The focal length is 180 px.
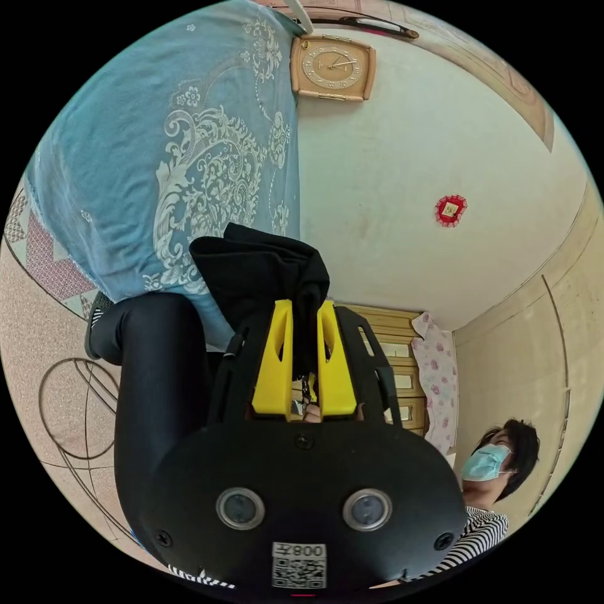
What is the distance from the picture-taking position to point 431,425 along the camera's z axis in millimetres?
1298

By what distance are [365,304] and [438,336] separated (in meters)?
1.031

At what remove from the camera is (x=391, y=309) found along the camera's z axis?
188.1 centimetres

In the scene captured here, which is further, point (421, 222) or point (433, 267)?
point (433, 267)

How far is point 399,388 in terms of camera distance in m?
1.524

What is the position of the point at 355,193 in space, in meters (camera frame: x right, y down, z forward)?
(0.285, -0.657, 0.867)

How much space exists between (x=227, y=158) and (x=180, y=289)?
10.11 inches

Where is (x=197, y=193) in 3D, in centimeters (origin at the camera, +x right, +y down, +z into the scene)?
(-16.4, -17.2, 20.2)

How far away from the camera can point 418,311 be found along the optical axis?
1.821m

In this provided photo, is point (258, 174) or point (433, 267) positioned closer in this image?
point (258, 174)

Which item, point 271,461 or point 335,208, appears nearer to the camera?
point 271,461

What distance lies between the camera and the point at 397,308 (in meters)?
1.854

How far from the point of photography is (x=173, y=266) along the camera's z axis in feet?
0.651

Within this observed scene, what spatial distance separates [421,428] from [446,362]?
0.829 meters

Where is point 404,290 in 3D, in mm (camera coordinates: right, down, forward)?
(957, -172, 1562)

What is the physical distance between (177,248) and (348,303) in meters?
1.845

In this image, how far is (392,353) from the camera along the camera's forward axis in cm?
170.0

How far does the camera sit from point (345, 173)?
0.771 m

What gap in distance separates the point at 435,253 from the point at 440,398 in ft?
5.004

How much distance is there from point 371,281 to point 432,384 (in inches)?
51.27

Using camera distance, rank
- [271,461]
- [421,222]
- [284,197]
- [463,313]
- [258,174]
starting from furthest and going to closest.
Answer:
[463,313] → [421,222] → [284,197] → [258,174] → [271,461]

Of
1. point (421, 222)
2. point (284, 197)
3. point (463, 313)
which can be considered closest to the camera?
point (284, 197)

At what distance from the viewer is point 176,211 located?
0.175m
